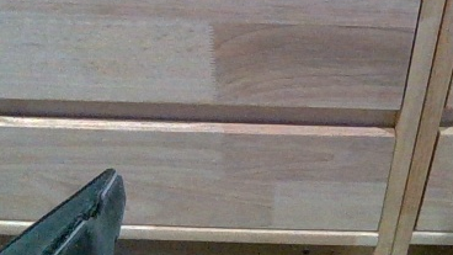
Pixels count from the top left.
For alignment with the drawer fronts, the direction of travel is left.
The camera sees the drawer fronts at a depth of 0.402m.
